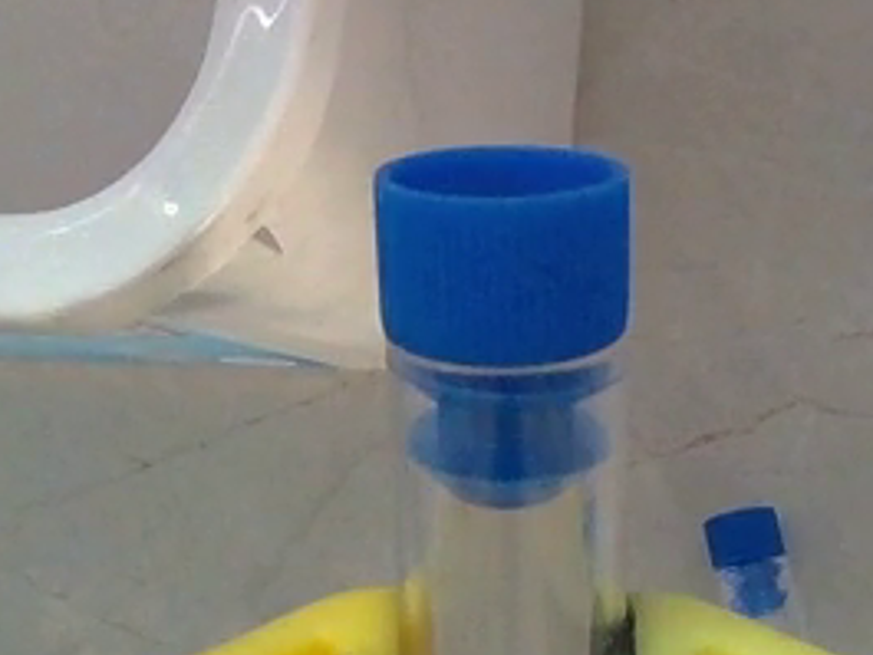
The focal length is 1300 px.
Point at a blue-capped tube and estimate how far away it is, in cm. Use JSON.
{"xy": [499, 238], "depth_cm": 7.4}
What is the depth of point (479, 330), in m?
0.075
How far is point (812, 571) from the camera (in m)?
0.271
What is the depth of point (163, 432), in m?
0.339
